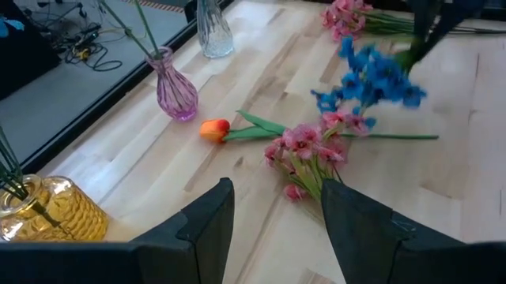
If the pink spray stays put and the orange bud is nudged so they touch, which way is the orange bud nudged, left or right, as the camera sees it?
right
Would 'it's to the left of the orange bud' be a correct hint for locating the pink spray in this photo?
no
